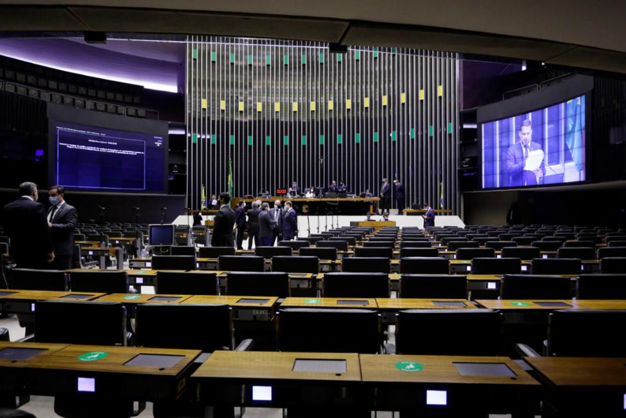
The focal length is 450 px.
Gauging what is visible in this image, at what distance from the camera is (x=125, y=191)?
18899 mm

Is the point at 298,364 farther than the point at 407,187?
No

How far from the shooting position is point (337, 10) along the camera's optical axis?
3.31 meters

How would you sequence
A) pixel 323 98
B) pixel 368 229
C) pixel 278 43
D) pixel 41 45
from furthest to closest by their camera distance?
pixel 323 98
pixel 41 45
pixel 368 229
pixel 278 43

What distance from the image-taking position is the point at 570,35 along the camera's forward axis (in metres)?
3.69

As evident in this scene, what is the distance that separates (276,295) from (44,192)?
15838mm

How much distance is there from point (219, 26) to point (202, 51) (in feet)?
67.3

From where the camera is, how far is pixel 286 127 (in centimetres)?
2302

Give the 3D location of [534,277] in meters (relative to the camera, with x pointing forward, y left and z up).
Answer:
(3.58, -1.78, -0.55)

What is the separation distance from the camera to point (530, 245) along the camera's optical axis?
7.87 meters

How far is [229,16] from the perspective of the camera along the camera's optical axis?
3.46 metres

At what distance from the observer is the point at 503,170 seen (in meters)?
17.7

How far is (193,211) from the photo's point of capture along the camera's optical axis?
19.8 metres

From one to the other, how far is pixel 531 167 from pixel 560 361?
1629 centimetres

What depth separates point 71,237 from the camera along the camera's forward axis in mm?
5578

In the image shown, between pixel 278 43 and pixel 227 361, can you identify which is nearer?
pixel 227 361

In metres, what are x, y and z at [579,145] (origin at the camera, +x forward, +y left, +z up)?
(14.04, -8.43, 1.99)

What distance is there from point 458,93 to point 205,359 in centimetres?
2111

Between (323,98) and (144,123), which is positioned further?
(323,98)

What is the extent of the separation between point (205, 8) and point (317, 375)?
2.82m

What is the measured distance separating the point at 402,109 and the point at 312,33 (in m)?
19.3

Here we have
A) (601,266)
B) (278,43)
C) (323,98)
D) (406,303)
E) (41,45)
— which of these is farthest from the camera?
(323,98)

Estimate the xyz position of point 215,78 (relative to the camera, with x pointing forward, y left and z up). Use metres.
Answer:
(22.70, 4.95, 6.64)
